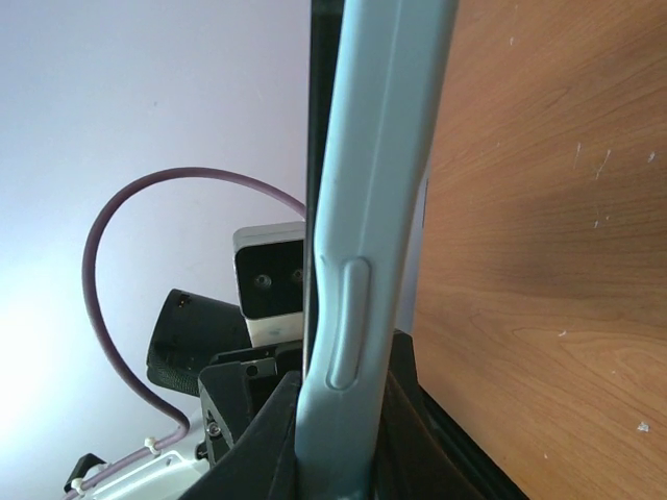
Question: How far away does the spot at pixel <186, 310> sit from the point where this was shot in meters?
Answer: 0.272 m

Question: The case at <375, 208>: more than 0.02 m from the lens or not? (yes/no)
Answer: Yes

Question: Which would the camera see as farther away: the spot at pixel <554, 476> or the spot at pixel <388, 293>?
Answer: The spot at pixel <554, 476>

Question: Which one is more distant from the lens: the spot at pixel <482, 298> or the spot at pixel <621, 270>?
Answer: The spot at pixel <482, 298>

Question: depth of the spot at pixel <273, 140>
Give it in meters.
Answer: 0.699 m

Question: Find the real distance, not the image one, between the spot at pixel <25, 168> and the case at <375, 208>. Give it in meters.
Answer: 0.798 m

Question: Distance of the spot at pixel <25, 168> from the lens in meters?
Answer: 0.656 m

